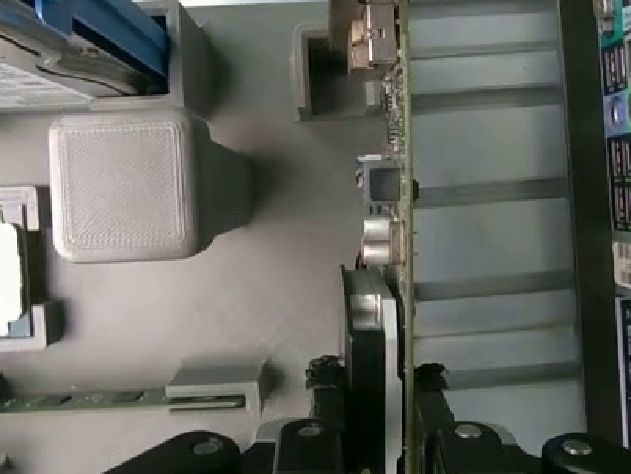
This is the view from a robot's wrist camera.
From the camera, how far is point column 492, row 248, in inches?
10.3 in.
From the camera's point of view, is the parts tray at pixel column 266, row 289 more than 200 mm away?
Yes.
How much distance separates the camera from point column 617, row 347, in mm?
247 mm.
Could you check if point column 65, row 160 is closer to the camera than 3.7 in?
No.
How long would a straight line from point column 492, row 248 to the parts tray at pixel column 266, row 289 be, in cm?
9.7 cm.
